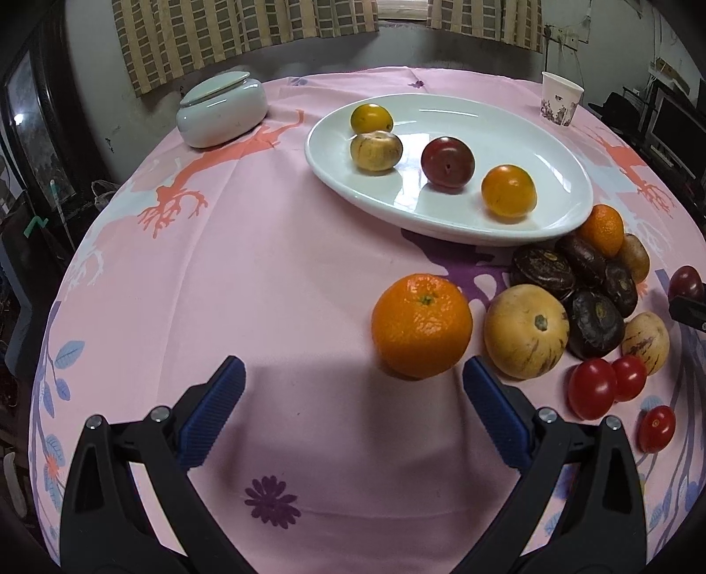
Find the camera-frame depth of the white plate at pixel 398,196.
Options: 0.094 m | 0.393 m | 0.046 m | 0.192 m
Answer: 0.192 m
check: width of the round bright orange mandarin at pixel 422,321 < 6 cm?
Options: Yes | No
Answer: Yes
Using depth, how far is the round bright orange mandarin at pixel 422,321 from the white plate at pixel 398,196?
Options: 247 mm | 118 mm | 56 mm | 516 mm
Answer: 118 mm
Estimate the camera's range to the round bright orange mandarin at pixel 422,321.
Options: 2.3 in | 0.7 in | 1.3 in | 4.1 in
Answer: 4.1 in
